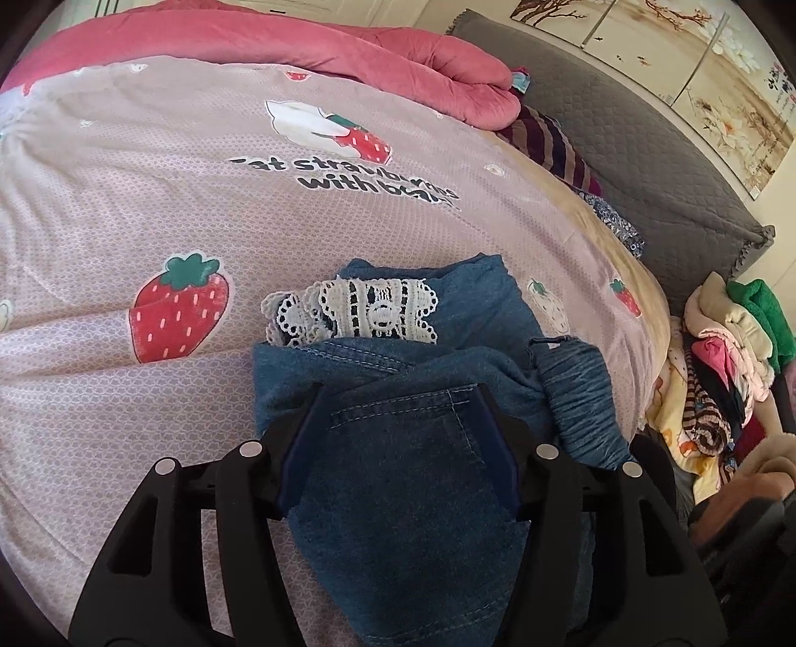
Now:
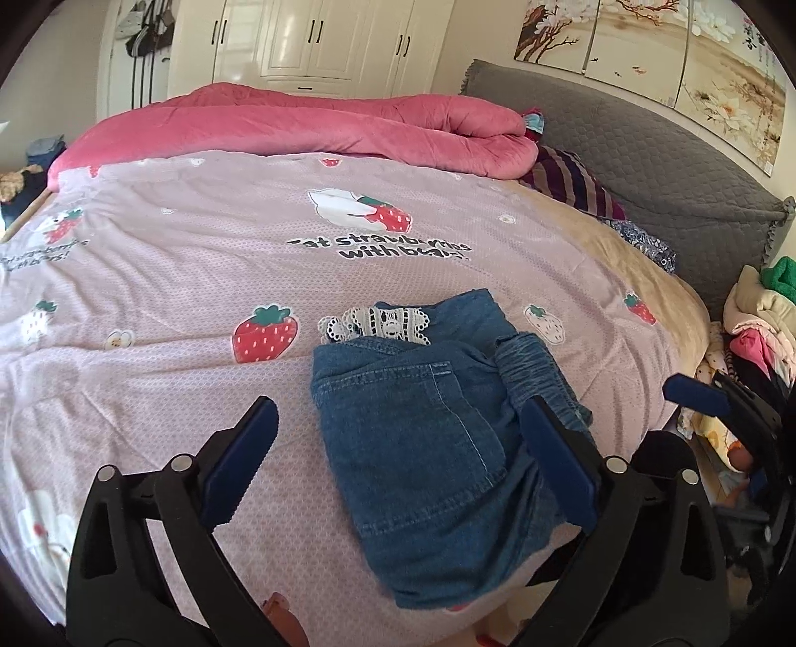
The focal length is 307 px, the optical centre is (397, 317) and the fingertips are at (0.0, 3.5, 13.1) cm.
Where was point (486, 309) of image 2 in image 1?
[505, 286]
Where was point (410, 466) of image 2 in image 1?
[436, 557]
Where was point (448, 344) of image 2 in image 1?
[473, 353]
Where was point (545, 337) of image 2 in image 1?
[553, 325]
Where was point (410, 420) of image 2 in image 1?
[430, 487]
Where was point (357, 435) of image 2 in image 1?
[349, 514]
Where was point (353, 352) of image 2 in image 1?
[324, 367]
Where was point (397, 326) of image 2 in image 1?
[392, 312]
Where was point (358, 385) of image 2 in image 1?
[340, 428]
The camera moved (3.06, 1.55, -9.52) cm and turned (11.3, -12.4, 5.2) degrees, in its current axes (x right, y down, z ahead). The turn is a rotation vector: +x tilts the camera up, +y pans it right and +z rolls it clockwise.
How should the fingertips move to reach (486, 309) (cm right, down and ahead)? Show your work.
In image 1: (505, 286)
Lens distortion: small
Corrected for the turn = (505, 286) rotated by (-11.3, 12.4, -5.2) degrees = (586, 333)
Parallax in x = 586 − 486 = 100 px
Pixels from centre = 586 − 397 = 189 px
Depth = (focal length × move right − pixels from centre × move ahead) ÷ parallax = (307 × 3.06 − 189 × (-9.52)) ÷ 100 = (939.42 − (-1799.28)) ÷ 100 = 2738.7 ÷ 100 = 27.4 cm
Right of the camera ≈ 8.3 cm
Down from the camera ≈ -0.7 cm
From the fingertips = (right, down, depth) − fingertips = (8.3, -0.7, 27.4) − (0.0, 3.5, 13.1) = (8.3, -4.2, 14.3) cm
If I closed now, would that point be between the fingertips? no
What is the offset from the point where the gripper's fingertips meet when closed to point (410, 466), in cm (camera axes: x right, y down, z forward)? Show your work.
In image 1: (436, 557)
Lens distortion: too large to triangulate
Depth ≈ 14.8 cm
Right of the camera ≈ 0.7 cm
Down from the camera ≈ 7.8 cm
From the fingertips = (right, down, depth) − fingertips = (0.7, 7.8, 14.8) − (0.0, 3.5, 13.1) = (0.7, 4.3, 1.7) cm
If I closed now, would that point be between the fingertips? no
